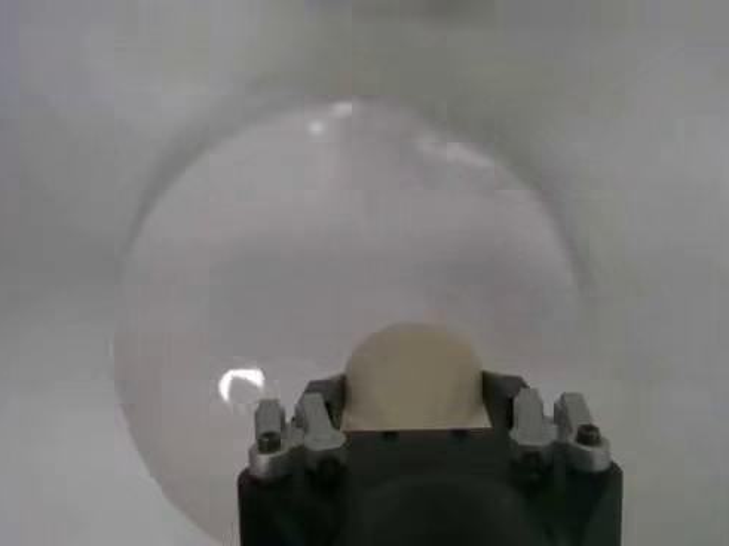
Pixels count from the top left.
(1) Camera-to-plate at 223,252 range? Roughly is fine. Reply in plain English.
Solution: 0.34 metres or so.
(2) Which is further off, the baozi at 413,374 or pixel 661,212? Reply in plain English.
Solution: Pixel 661,212 is deeper.
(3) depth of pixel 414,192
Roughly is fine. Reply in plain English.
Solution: It's 0.34 metres away.
